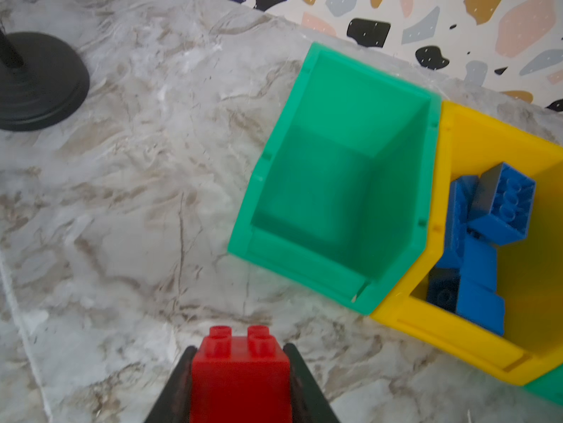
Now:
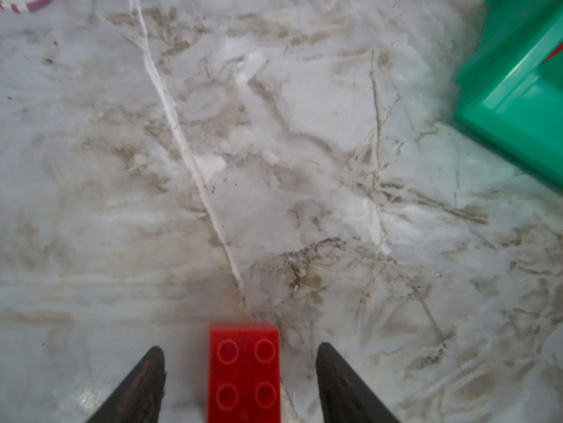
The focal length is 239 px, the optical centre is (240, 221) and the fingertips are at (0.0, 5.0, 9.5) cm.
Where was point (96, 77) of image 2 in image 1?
out of view
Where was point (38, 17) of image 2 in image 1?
out of view
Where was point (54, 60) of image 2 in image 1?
out of view
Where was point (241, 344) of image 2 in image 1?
out of view
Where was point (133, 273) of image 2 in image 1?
out of view
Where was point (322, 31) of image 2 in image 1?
[141, 186]
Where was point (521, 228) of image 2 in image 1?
[301, 322]
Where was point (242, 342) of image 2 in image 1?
out of view
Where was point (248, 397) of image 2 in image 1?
out of view
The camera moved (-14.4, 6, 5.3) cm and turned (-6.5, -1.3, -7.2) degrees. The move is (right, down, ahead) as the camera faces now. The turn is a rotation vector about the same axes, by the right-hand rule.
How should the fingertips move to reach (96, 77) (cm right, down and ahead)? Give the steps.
Match in image 1: out of view, so can't triangulate
Depth ≈ 14.4 cm
Right of the camera ≈ -8.6 cm
Down from the camera ≈ -8.2 cm
Offset = (right, down, depth) - fingertips = (-8.6, -8.2, 14.4) - (0.0, 5.0, 9.5) = (-8.6, -13.2, 4.9) cm
Between the fingers? no
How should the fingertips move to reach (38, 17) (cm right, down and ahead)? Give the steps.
Match in image 1: out of view, so can't triangulate
Depth ≈ 14.7 cm
Right of the camera ≈ -12.4 cm
Down from the camera ≈ -11.8 cm
Offset = (right, down, depth) - fingertips = (-12.4, -11.8, 14.7) - (0.0, 5.0, 9.5) = (-12.4, -16.8, 5.2) cm
Between the fingers? no
